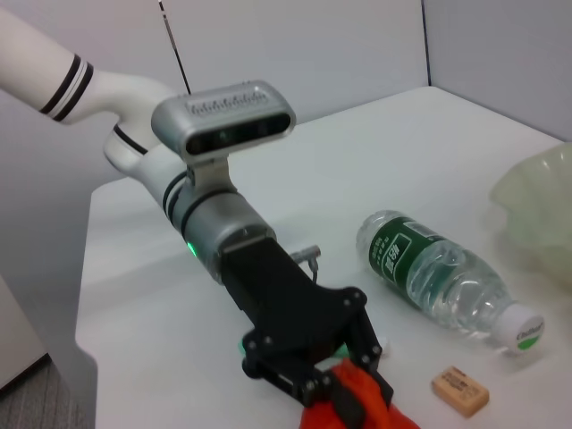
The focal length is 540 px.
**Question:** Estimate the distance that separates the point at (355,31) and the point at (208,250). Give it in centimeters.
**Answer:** 60.4 centimeters

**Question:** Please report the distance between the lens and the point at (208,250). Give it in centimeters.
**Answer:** 39.4 centimeters

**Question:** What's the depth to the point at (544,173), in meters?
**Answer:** 0.528 meters

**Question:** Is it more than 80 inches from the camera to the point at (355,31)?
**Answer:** no

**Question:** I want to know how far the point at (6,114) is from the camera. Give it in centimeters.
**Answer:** 79.7 centimeters

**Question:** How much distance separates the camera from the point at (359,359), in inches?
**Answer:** 13.2 inches

